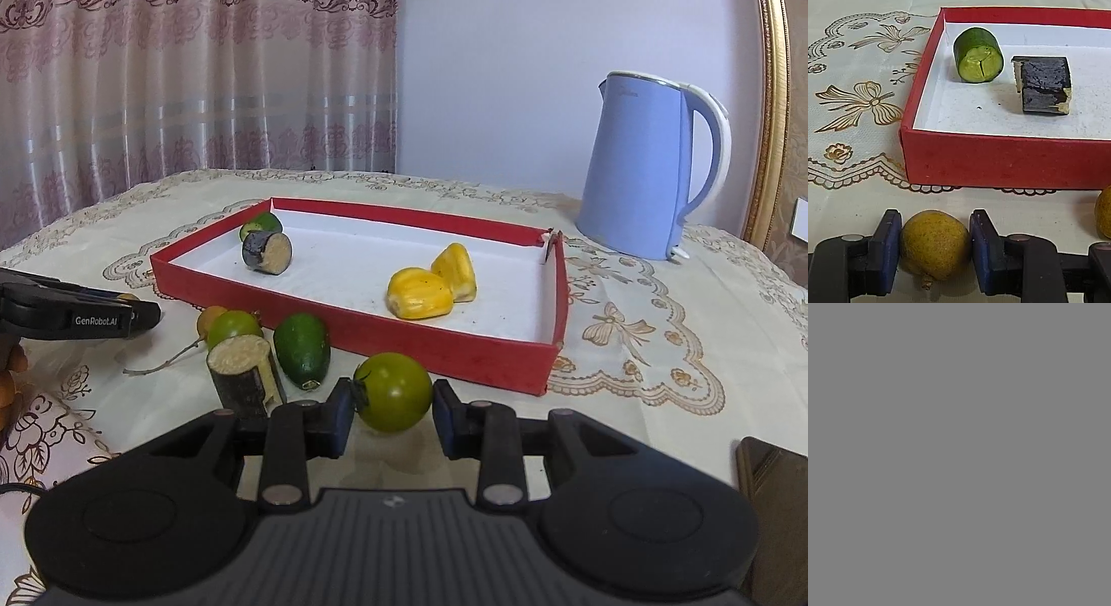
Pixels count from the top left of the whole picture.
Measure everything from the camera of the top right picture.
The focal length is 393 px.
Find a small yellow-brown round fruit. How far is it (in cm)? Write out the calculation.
Position in the image: (934, 245)
Edges: (919, 213), (952, 278)
Size in the image = sqrt((952 - 919)**2 + (278 - 213)**2) = 73 px
True size ~ 2.6 cm
Depth = focal length * true size / size in the image = 393 * 2.6 / 73 = 14.0 cm
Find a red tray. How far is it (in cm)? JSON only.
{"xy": [1096, 165], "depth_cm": 17.3}
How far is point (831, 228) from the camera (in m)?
0.17
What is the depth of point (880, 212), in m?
0.18
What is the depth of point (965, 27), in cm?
33.3
